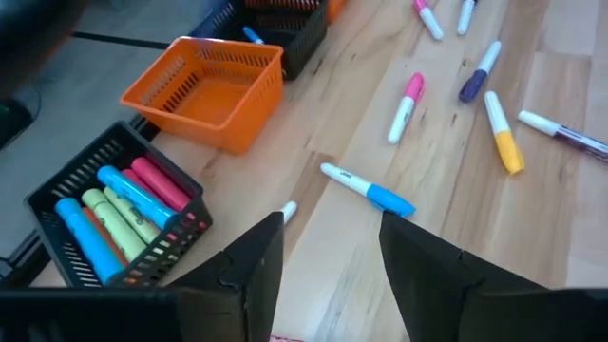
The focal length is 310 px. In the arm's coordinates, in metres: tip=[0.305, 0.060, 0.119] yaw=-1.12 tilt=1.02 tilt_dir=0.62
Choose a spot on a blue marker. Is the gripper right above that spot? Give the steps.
Blue marker: pixel (381, 196)
Spot straight below the gripper: (372, 311)
Error right in the picture ≈ 0.019 m
Error up in the picture ≈ 0.081 m
Picture right, in the arm's axes = (cos(yaw), sin(yaw)) = (cos(-1.12), sin(-1.12)) = (0.436, -0.900)
Picture up, in the arm's axes = (-sin(yaw), cos(yaw)) = (0.900, 0.436)
Move = error right * picture right + error up * picture up = 0.019 * (0.436, -0.900) + 0.081 * (0.900, 0.436) = (0.081, 0.018) m
Goal = tip + move = (0.305, 0.060) + (0.081, 0.018) = (0.386, 0.078) m
Length of the move = sqrt(0.081^2 + 0.018^2) = 0.083 m
Lined up (within 0.02 m)? 0.083 >= 0.02, so no
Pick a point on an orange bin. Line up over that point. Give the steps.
Orange bin: pixel (207, 91)
Spot straight below the gripper: (372, 311)
Error right in the picture ≈ -0.167 m
Error up in the picture ≈ 0.263 m
Picture right, in the arm's axes = (cos(yaw), sin(yaw)) = (cos(-1.12), sin(-1.12)) = (0.436, -0.900)
Picture up, in the arm's axes = (-sin(yaw), cos(yaw)) = (0.900, 0.436)
Move = error right * picture right + error up * picture up = -0.167 * (0.436, -0.900) + 0.263 * (0.900, 0.436) = (0.164, 0.265) m
Goal = tip + move = (0.305, 0.060) + (0.164, 0.265) = (0.469, 0.325) m
Length of the move = sqrt(0.164^2 + 0.265^2) = 0.312 m
Already lined up (within 0.02 m)? 0.312 >= 0.02, so no
